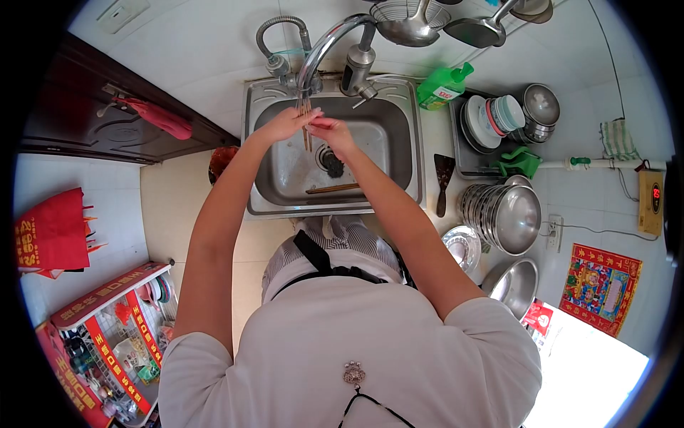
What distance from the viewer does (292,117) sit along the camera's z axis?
1.269 feet

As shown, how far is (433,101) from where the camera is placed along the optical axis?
0.57 metres

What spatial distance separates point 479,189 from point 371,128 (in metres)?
0.43

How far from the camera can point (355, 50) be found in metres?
0.37

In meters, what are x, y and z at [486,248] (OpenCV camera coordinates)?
(0.539, 0.141, 0.725)

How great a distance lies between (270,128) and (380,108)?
47.8 centimetres

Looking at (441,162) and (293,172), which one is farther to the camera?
(293,172)

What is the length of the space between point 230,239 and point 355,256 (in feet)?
0.73

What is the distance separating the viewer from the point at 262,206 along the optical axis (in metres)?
0.57

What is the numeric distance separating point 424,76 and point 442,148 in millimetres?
251

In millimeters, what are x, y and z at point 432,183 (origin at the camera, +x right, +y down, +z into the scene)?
(275, -91, 672)

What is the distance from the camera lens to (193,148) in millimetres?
1094

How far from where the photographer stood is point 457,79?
1.438 ft

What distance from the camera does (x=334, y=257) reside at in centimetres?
39.0

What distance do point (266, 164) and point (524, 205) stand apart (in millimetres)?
802

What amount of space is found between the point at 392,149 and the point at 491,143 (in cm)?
37.7

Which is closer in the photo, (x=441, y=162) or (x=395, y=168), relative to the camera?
(x=441, y=162)

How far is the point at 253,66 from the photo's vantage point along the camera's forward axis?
442mm

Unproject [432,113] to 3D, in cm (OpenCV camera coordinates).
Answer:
(28.5, -33.3, 65.0)

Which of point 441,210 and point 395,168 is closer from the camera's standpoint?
point 441,210

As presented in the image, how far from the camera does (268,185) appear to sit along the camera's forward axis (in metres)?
0.70
